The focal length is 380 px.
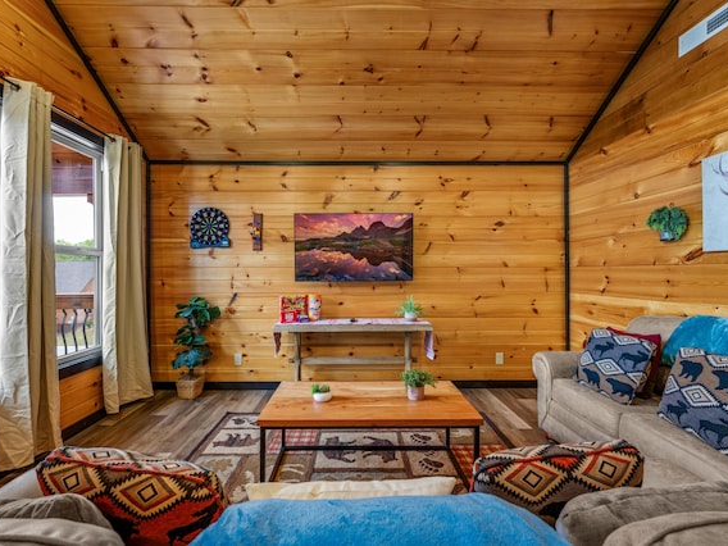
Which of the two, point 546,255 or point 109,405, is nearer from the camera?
point 109,405

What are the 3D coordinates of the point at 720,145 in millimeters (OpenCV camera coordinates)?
(2219, -795, 2460)

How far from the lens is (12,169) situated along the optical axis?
2295mm

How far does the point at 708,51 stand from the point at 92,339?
516cm

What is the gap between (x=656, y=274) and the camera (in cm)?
299

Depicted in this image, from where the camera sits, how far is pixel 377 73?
10.5ft

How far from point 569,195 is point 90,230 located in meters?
4.75

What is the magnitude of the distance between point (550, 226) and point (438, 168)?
4.45ft

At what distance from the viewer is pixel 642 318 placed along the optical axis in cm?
279

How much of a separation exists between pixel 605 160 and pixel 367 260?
7.91 ft

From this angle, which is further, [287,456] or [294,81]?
[294,81]

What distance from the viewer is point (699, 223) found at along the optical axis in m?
2.62

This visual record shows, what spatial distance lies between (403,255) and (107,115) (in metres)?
3.05

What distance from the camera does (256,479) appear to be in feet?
7.46

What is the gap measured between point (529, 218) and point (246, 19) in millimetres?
3259

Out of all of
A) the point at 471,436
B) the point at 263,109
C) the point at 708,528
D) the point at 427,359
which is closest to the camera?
the point at 708,528

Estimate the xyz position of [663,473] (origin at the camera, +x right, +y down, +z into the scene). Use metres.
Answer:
(1.22, 0.82, 1.60)

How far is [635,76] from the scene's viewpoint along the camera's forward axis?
3.22 meters

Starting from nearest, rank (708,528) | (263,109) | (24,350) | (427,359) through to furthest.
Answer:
(708,528) → (24,350) → (263,109) → (427,359)

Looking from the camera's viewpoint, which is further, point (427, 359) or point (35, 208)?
point (427, 359)

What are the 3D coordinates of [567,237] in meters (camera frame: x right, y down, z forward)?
(2.18, -0.38, 4.20)

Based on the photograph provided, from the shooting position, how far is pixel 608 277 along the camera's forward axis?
356 cm

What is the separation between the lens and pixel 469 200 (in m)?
4.16
